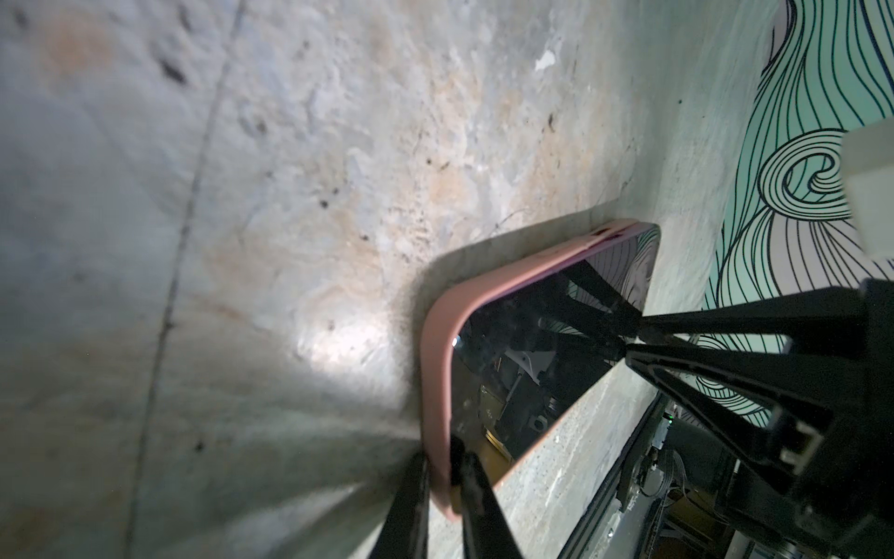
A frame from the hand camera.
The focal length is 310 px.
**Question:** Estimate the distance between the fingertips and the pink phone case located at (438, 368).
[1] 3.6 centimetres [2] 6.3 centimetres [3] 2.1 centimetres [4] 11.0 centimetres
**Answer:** [1]

